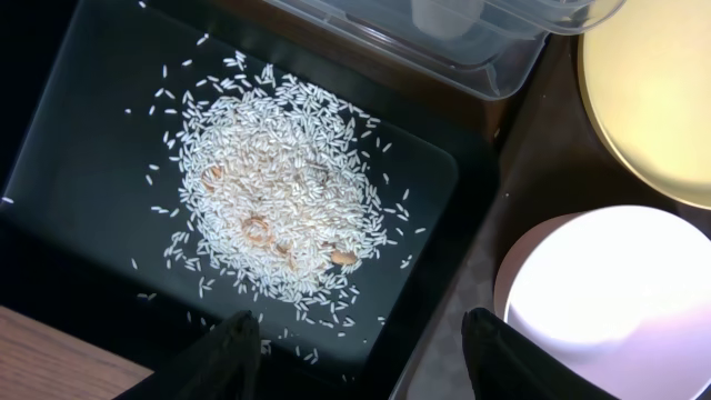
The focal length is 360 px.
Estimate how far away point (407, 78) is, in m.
0.214
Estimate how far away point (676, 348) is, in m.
0.203
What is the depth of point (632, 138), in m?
0.218
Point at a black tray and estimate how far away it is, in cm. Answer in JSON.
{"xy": [80, 217], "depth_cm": 22.1}
